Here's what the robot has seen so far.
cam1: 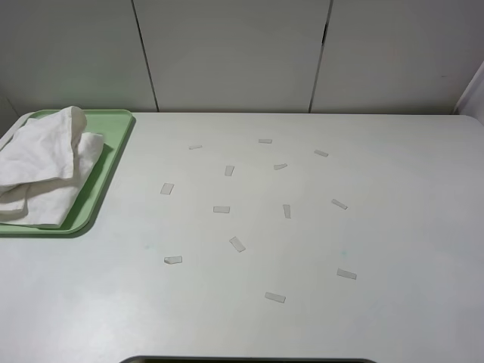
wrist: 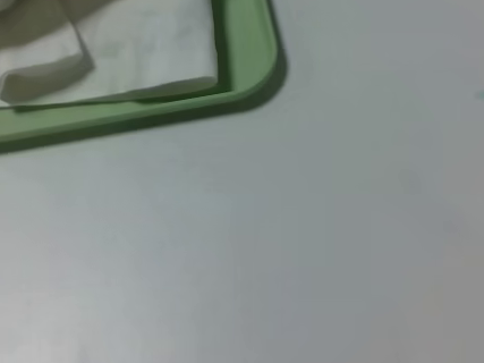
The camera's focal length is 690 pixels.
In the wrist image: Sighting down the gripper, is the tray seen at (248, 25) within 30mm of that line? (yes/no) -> No
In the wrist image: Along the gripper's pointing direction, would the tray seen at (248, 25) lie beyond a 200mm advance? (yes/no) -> Yes
